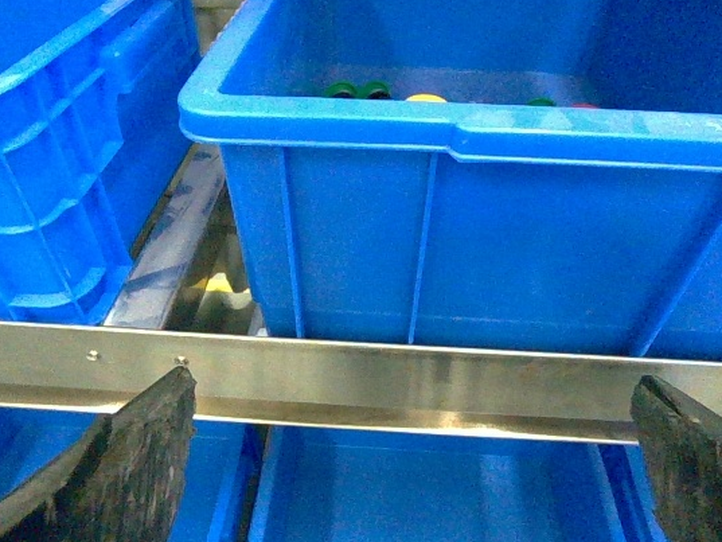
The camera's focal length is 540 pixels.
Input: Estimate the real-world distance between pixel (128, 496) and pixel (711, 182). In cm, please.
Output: roughly 24.3 centimeters
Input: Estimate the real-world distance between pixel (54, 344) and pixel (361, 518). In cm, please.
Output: roughly 62.7 centimeters
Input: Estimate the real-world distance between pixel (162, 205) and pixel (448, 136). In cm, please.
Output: roughly 29.1 centimeters
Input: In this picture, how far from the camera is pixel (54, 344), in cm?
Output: roughly 27.6 centimeters
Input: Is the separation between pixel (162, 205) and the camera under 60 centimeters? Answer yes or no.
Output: yes
